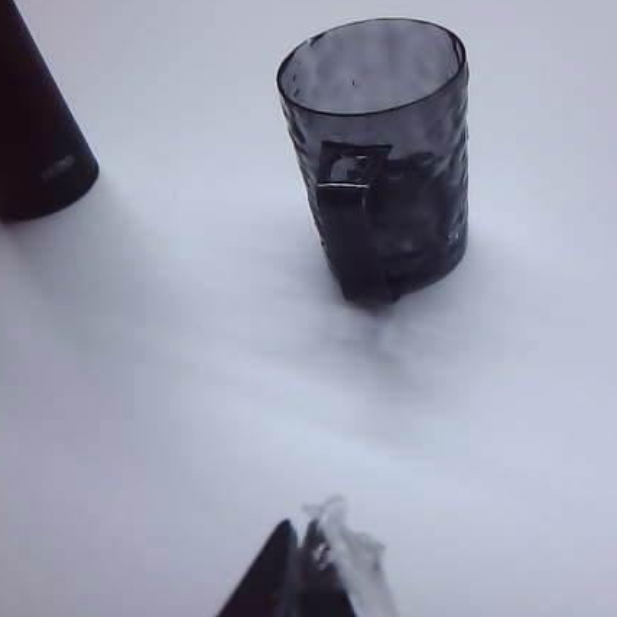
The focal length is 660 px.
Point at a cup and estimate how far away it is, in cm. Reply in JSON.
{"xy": [372, 90], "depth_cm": 31.0}
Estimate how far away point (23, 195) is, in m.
0.375
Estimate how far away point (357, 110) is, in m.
0.315
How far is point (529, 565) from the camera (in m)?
0.213
